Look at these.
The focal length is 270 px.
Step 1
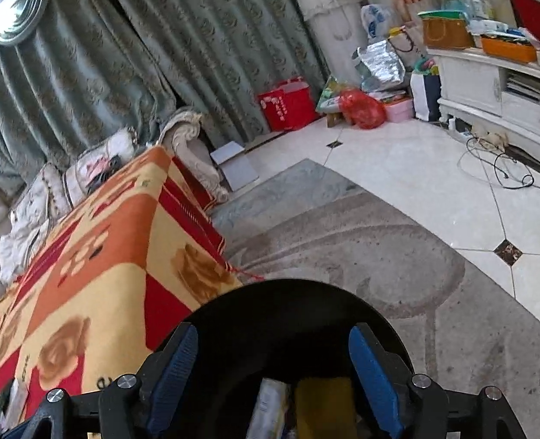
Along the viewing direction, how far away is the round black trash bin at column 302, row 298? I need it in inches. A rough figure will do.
Approx. 8 in.
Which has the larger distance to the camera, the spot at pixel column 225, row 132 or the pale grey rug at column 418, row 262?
The spot at pixel column 225, row 132.
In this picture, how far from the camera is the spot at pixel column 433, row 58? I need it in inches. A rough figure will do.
Approx. 42 in.
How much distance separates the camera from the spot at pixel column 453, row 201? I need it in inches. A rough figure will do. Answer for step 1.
Approx. 32 in.
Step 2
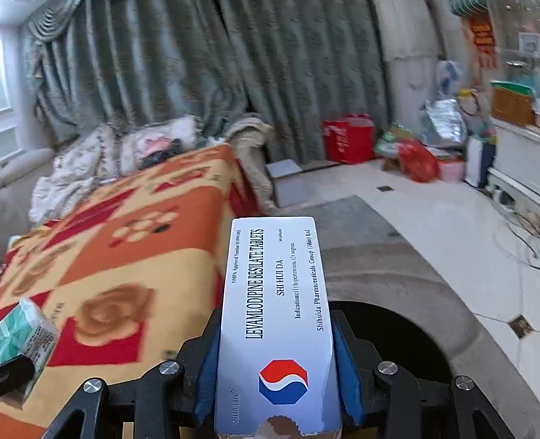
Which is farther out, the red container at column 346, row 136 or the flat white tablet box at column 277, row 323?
The red container.
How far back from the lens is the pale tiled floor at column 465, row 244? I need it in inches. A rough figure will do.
Approx. 36 in.
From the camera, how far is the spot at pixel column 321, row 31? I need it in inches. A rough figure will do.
Approx. 70 in.
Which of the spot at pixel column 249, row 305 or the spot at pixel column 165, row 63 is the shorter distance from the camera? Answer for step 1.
The spot at pixel column 249, row 305.
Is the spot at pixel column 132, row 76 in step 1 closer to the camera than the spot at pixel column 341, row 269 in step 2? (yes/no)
No.
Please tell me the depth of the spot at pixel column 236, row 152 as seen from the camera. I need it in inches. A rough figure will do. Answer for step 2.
Approx. 52 in.
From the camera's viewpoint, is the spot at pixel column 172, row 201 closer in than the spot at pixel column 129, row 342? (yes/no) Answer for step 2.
No.
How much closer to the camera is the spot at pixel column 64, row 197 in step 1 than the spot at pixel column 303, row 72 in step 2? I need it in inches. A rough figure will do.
15 in.
